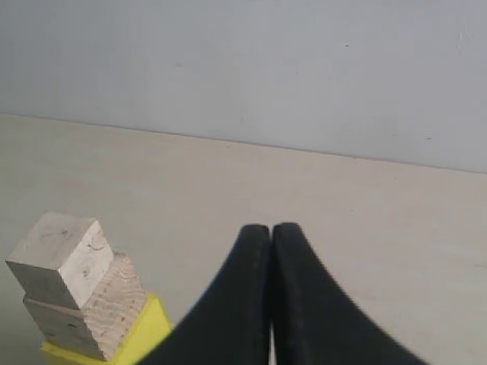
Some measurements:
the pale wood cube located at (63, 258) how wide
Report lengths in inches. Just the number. 2.1
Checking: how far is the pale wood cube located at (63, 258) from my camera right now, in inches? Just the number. 11.7
